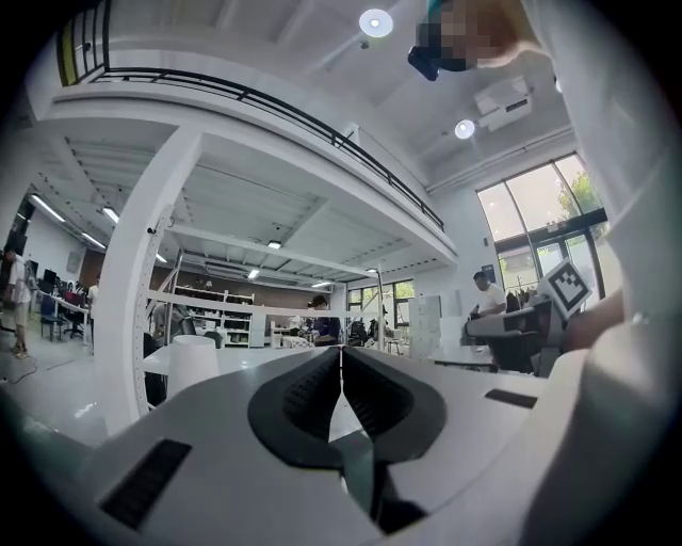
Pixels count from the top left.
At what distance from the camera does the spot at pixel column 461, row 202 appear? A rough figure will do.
It's about 396 centimetres away.

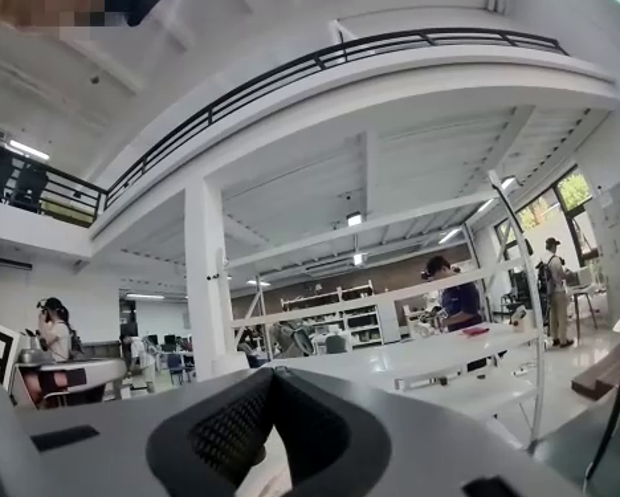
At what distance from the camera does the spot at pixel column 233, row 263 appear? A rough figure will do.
It's about 136 centimetres away.

